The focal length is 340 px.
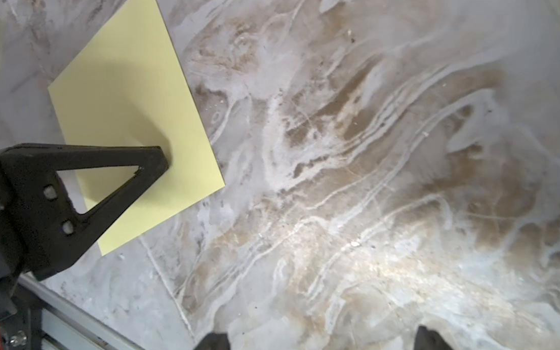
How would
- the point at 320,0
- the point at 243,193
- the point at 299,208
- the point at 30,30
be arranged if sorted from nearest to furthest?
the point at 320,0 < the point at 299,208 < the point at 243,193 < the point at 30,30

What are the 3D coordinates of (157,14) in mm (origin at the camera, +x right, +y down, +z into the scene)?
(-82, -103, 240)

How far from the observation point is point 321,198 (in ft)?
0.62

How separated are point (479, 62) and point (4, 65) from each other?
41.1 cm

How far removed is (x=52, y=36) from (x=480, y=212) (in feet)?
1.14

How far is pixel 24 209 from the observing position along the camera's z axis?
19.8 centimetres

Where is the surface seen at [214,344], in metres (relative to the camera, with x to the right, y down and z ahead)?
(-0.016, 0.040, 0.092)

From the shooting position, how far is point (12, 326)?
0.37m

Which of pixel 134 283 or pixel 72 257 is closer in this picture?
pixel 72 257

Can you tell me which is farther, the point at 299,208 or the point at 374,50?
the point at 299,208

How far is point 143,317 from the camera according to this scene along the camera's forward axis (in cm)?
28.5

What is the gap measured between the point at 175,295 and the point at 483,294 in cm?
20.4

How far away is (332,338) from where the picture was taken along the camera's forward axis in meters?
0.20

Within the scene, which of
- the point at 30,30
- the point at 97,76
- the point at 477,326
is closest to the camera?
the point at 477,326

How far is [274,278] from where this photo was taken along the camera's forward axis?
21.3 cm

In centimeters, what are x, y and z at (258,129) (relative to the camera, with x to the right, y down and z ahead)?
(-1.2, -2.6, 20.6)

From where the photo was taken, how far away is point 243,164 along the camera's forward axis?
216mm

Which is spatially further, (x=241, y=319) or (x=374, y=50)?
(x=241, y=319)

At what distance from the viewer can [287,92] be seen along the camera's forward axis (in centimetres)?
19.2

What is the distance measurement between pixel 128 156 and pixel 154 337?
13.6 centimetres

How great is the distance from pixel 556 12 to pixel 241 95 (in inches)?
6.37

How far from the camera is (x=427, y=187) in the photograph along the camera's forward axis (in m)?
0.16

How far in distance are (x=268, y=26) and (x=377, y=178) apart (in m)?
0.10
